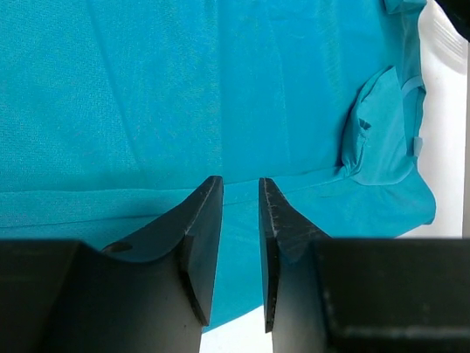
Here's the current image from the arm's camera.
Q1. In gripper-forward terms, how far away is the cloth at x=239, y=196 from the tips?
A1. 3.8 centimetres more.

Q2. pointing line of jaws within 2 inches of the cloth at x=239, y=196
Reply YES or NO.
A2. NO

